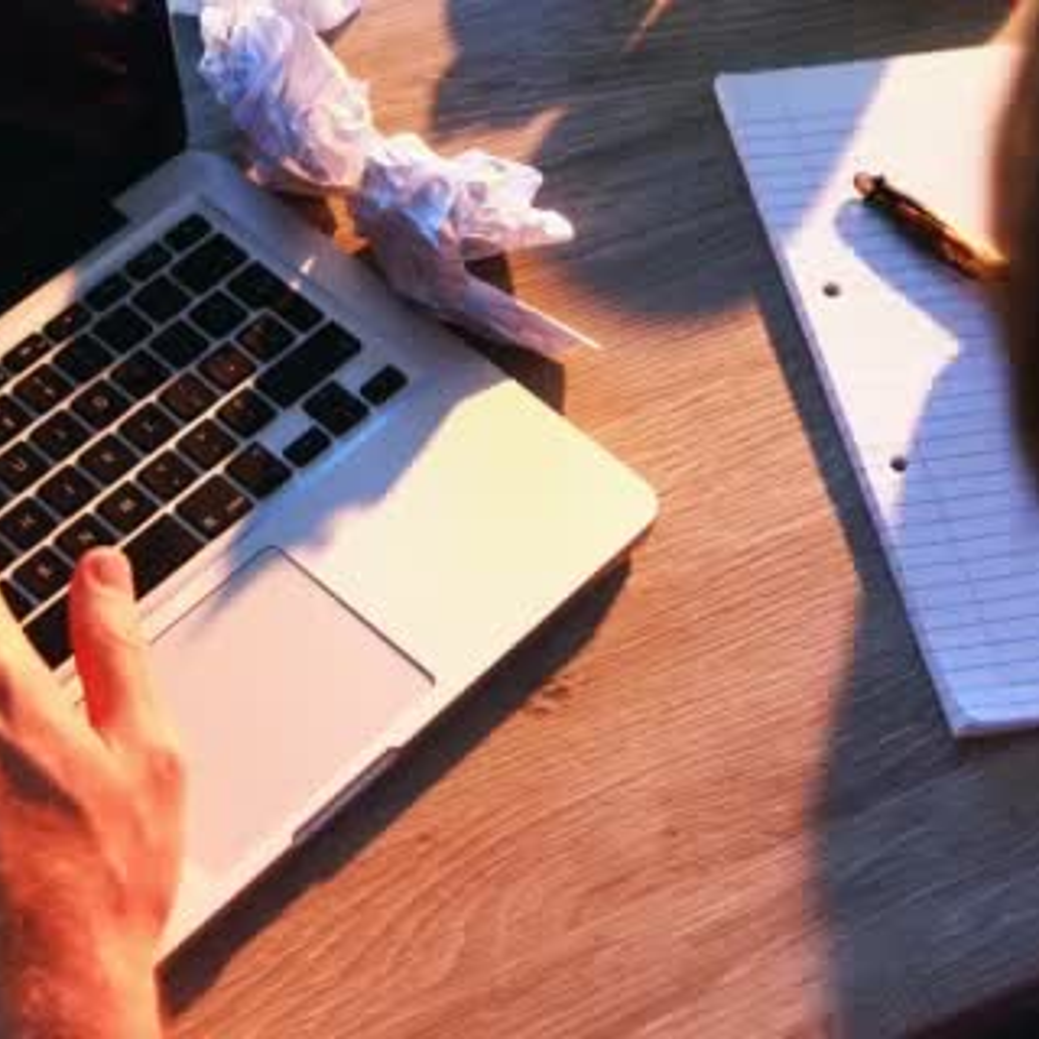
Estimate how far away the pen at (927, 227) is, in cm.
93.3
